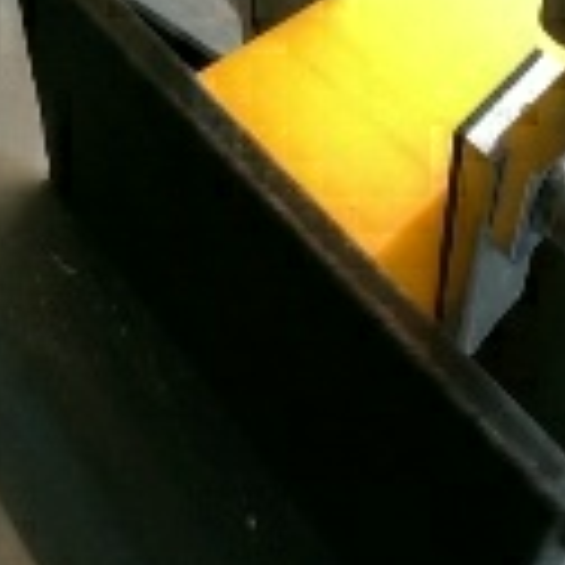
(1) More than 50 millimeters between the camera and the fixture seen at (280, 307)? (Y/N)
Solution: Y
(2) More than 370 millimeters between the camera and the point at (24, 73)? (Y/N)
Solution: N
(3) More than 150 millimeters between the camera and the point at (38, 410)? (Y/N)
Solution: N
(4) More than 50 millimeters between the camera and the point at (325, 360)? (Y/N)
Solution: Y
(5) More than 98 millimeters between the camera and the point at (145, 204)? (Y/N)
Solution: Y
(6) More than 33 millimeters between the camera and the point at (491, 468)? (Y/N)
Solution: Y
